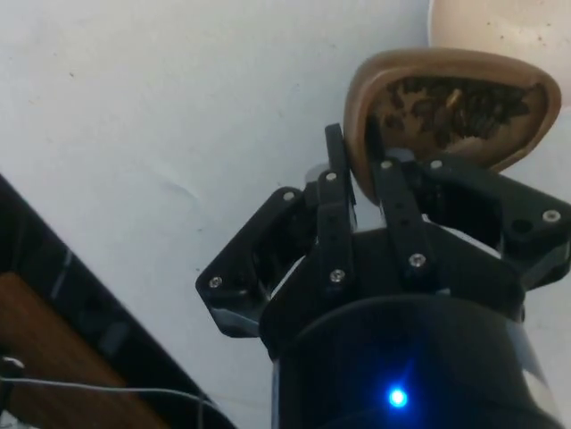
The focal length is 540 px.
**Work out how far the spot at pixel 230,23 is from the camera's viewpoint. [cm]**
~40.3 cm

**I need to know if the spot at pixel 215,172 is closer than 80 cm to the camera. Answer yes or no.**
Yes

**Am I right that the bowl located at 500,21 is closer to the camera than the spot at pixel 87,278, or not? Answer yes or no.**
Yes

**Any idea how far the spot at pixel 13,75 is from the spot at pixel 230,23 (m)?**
~0.223 m

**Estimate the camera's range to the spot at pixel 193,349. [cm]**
~70.2 cm

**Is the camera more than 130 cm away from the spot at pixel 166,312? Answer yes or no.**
No

